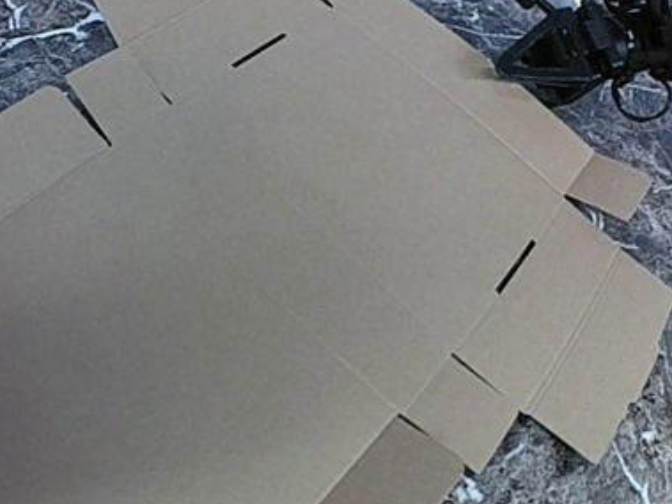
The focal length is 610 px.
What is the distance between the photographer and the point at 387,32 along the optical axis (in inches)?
21.08

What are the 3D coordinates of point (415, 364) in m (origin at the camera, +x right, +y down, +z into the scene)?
(0.050, 0.069, 0.369)

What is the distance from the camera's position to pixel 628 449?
0.388 m

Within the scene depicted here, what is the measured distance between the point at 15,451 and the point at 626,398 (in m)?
0.400

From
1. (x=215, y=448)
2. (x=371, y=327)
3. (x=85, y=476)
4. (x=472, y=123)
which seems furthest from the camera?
(x=472, y=123)

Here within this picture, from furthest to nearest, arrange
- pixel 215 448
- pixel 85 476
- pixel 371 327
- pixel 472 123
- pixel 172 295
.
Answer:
pixel 472 123, pixel 371 327, pixel 172 295, pixel 215 448, pixel 85 476

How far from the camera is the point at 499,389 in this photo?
0.377 metres

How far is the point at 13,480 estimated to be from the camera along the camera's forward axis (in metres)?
0.262

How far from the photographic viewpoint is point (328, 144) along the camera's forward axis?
0.440 meters

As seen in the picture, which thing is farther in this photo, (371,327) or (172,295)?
(371,327)

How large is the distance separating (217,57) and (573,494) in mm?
407

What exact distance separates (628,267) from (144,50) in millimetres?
430

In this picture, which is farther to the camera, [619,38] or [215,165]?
[619,38]

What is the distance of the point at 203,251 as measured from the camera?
14.31 inches

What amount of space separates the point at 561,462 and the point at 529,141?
0.919 feet

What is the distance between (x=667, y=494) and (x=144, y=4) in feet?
1.785

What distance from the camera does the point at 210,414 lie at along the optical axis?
1.031 ft

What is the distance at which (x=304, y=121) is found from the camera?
0.444 m

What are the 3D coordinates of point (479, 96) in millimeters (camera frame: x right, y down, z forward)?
(131, -139, 528)

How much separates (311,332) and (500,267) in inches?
6.20

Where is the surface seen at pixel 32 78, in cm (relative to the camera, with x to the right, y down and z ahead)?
(-21.7, -12.8, 39.1)

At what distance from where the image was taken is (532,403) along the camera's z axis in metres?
0.379

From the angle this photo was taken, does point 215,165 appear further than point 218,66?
No
